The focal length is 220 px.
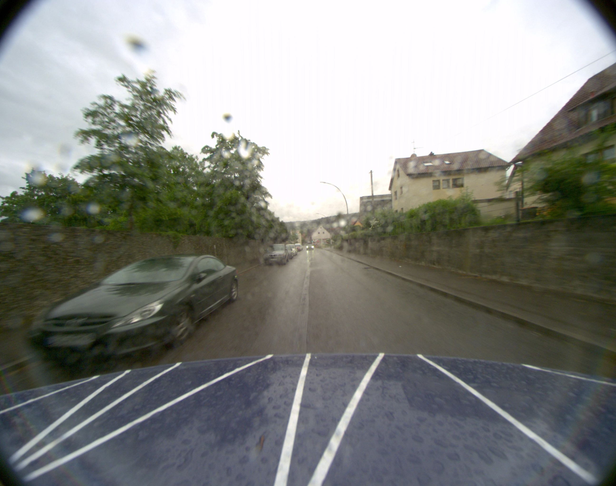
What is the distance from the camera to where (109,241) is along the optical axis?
6.83 metres

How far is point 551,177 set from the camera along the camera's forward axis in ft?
17.2

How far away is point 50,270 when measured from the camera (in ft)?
17.2

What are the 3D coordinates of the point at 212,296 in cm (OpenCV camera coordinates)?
(-210, 111, 470)

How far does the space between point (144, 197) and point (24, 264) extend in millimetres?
3360

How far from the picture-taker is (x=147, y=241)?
844 cm

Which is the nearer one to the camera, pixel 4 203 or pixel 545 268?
pixel 545 268

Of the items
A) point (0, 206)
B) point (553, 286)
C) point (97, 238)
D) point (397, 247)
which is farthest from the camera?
point (0, 206)

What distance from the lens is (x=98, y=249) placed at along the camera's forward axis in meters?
6.45

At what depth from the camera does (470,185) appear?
2467cm

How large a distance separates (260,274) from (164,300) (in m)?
9.21

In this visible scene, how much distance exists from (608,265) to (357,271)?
357 inches

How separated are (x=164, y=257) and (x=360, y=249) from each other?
2011cm

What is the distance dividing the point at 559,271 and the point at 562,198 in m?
1.80

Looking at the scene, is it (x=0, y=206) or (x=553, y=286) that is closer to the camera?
(x=553, y=286)

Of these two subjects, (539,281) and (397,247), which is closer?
(539,281)

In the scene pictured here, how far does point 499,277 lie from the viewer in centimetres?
655

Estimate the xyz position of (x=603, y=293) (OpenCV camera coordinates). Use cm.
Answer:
(575, 94, 422)

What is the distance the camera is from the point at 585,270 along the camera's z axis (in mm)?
4504

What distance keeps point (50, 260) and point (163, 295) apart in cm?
440

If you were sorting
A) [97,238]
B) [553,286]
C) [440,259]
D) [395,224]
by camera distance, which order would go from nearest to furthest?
[553,286] → [97,238] → [440,259] → [395,224]

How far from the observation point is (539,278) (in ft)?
17.6

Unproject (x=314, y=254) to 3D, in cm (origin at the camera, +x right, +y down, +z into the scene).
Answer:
(78, 136, 3348)
